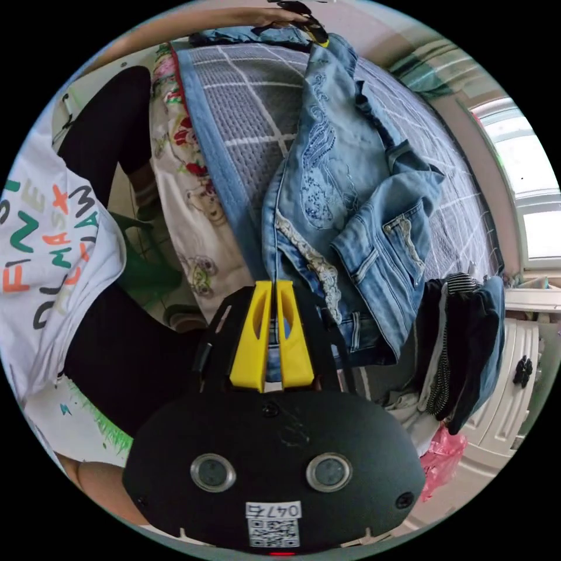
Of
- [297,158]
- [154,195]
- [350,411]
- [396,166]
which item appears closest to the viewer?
[350,411]

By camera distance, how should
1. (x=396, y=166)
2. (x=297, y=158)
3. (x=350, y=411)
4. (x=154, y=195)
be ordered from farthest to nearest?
(x=154, y=195)
(x=396, y=166)
(x=297, y=158)
(x=350, y=411)

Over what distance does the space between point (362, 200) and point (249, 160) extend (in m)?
0.174

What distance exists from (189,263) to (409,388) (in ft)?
1.752

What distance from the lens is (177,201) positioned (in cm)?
17.6

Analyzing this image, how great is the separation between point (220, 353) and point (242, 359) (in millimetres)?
11

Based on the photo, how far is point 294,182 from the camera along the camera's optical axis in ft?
0.566

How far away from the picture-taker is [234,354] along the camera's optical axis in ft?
0.221

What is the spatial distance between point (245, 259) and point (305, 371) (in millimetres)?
156

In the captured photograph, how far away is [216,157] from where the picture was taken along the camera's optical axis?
16.8 cm

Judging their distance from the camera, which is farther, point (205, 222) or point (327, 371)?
point (205, 222)

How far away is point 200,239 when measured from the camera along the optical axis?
0.187 meters

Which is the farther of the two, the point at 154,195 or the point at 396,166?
the point at 154,195

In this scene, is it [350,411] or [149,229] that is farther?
[149,229]

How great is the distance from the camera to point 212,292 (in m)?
0.198

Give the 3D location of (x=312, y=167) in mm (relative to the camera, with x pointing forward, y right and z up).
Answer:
(187, 42, 155)

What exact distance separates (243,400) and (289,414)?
0.053 ft

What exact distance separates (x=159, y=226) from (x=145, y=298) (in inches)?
12.65

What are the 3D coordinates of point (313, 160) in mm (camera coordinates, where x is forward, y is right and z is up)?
(184, 43, 165)

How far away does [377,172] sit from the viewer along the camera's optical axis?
0.716 ft

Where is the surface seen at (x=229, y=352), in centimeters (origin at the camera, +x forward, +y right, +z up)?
(6.8, -2.3, -3.2)

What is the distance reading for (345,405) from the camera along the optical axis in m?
0.045

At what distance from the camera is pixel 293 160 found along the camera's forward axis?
0.167 meters
